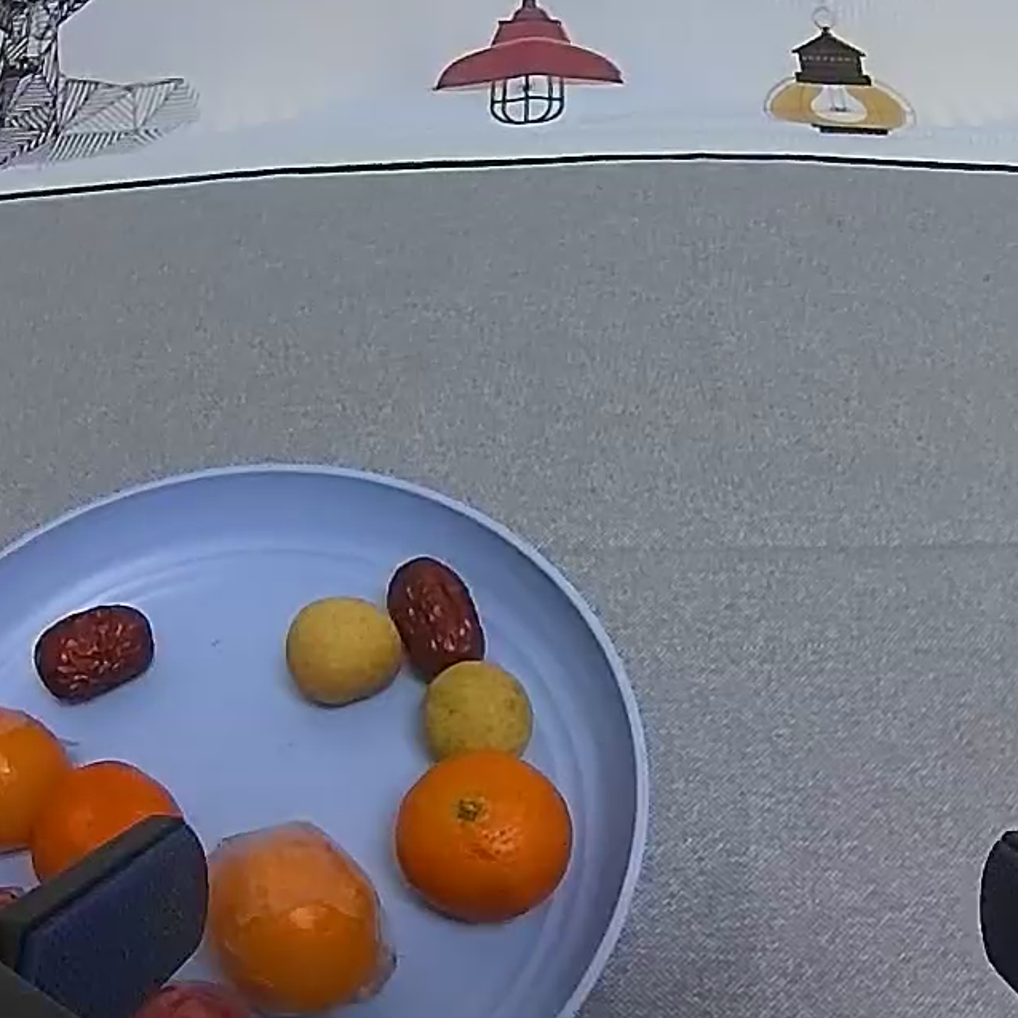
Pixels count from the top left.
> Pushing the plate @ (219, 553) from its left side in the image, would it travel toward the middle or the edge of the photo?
the middle
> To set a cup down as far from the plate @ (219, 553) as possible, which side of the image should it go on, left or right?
right
